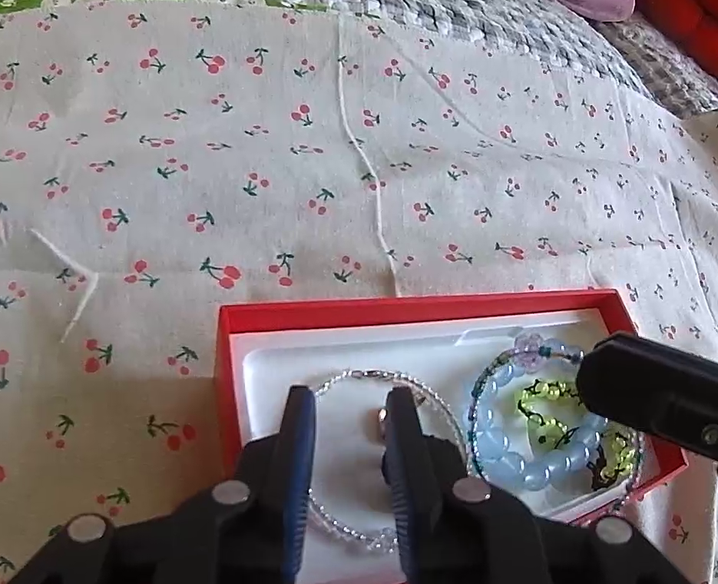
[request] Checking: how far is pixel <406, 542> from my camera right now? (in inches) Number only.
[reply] 2.9
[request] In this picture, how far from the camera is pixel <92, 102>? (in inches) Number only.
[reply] 8.7
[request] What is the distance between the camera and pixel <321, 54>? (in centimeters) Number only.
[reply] 27.3
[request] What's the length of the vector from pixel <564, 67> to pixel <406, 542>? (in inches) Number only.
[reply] 17.4
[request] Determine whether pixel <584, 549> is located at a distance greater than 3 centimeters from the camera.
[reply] Yep.
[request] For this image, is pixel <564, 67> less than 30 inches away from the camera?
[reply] Yep.
